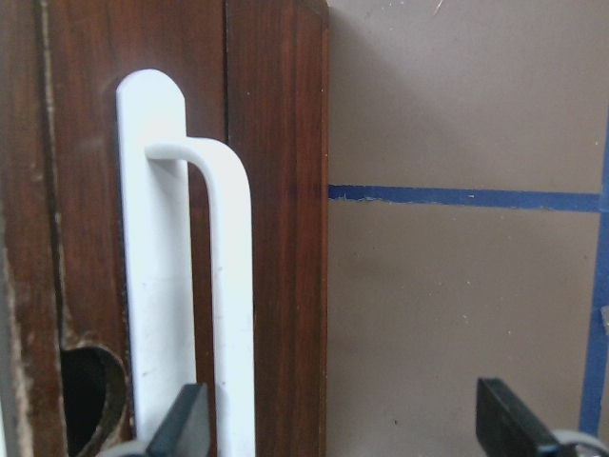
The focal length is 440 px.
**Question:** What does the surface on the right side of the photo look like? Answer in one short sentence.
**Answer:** It is a plain brown surface crossed by blue strips.

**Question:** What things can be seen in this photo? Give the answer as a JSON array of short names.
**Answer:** ["white handle", "dark brown wooden panel", "round hole in the wood", "brown surface", "blue strips", "gripper fingers"]

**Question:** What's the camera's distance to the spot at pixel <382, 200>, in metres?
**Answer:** It's 0.276 m away.

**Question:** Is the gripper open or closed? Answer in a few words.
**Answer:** It is open.

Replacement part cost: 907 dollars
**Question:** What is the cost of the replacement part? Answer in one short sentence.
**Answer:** The replacement part costs 907 dollars.

